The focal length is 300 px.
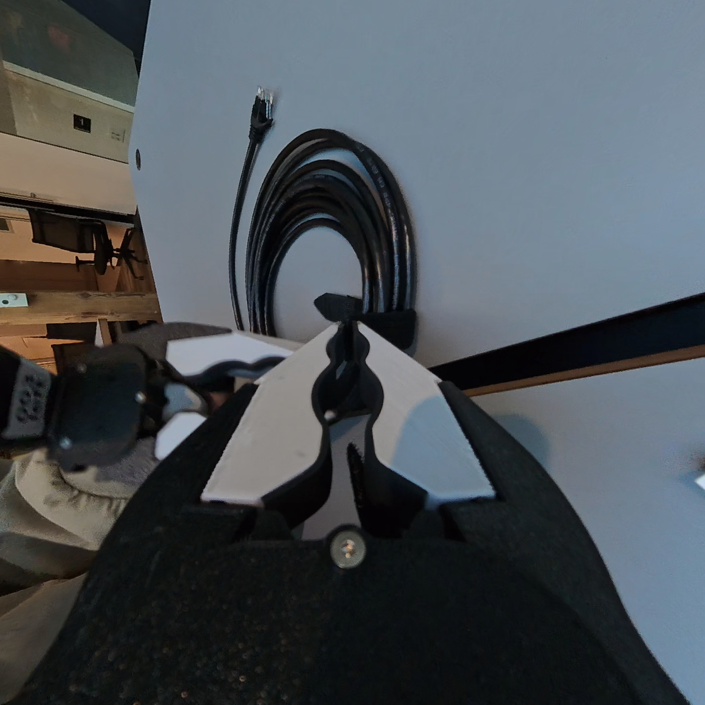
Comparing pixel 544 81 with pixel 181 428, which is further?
pixel 181 428

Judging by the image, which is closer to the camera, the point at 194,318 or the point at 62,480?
the point at 62,480

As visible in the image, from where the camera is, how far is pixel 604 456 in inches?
5.02

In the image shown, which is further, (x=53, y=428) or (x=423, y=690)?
(x=53, y=428)

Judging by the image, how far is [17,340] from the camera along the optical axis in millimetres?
4517

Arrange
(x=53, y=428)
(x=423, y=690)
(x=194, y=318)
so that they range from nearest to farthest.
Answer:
(x=423, y=690) → (x=53, y=428) → (x=194, y=318)

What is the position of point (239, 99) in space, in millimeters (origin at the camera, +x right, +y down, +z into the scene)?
(-111, -247, 300)

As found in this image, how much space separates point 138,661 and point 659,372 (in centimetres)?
16.4

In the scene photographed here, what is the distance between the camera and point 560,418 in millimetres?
137

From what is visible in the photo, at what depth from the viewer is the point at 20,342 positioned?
14.836 feet

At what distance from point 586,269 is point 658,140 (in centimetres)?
4.5

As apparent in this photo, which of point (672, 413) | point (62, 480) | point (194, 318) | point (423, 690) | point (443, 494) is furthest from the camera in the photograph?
point (194, 318)

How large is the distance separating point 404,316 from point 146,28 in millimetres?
649

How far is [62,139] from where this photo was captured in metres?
2.944

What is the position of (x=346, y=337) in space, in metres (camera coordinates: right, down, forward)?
(-0.003, -0.007, 0.139)

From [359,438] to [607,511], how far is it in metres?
0.150

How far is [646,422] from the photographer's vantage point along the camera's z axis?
0.385 ft

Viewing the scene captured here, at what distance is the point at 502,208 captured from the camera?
14.4 cm

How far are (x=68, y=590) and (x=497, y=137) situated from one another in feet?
1.570

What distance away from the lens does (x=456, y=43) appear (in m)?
0.150

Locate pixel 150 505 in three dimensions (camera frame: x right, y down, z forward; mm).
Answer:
(-41, 31, 62)

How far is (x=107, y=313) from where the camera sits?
2314 mm

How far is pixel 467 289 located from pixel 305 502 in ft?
0.440
